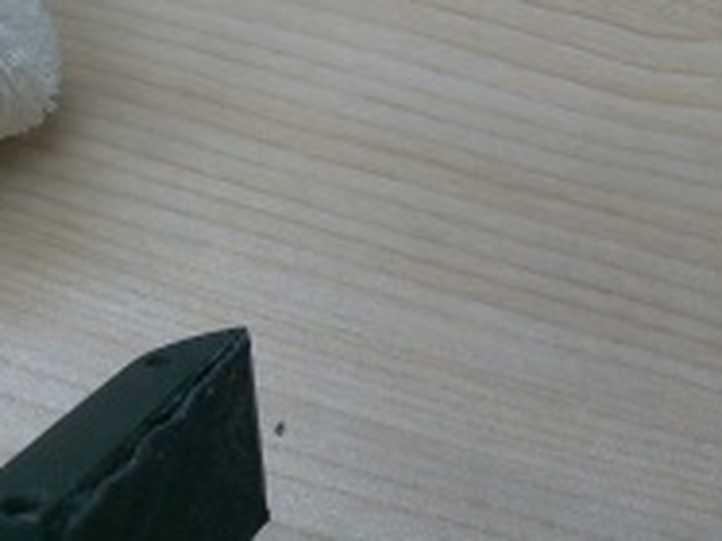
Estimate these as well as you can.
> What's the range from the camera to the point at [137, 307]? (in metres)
It's about 0.144 metres away.
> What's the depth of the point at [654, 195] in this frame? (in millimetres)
Estimated at 145 millimetres.
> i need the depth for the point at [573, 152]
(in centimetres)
Its depth is about 15.2 centimetres.
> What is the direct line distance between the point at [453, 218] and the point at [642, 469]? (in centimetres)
My estimate is 5.4 centimetres.
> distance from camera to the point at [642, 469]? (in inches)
Estimated at 4.6 inches.
